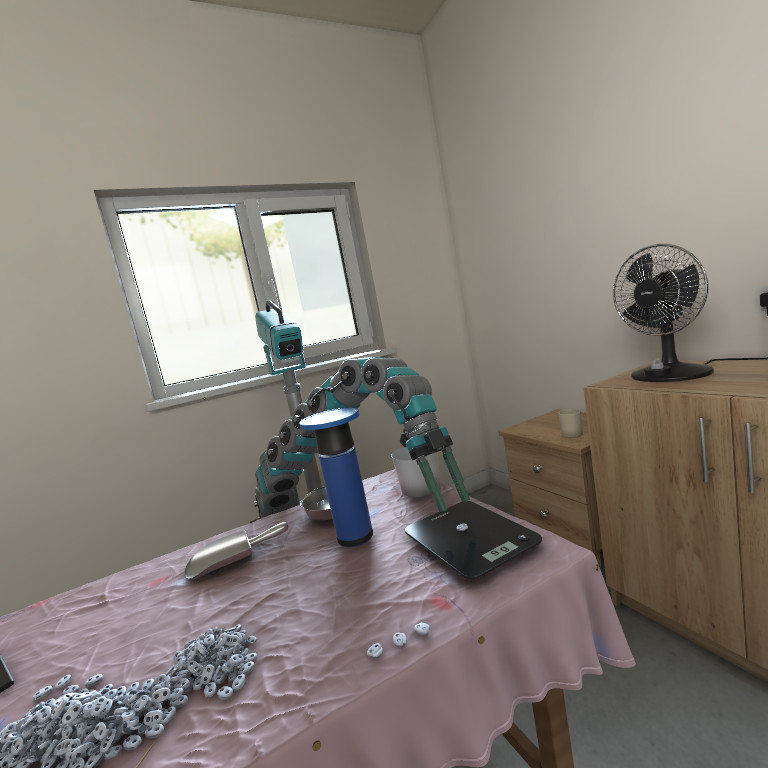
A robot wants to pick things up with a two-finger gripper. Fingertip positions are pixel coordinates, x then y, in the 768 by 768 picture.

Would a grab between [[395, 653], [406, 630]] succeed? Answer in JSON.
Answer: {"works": true}

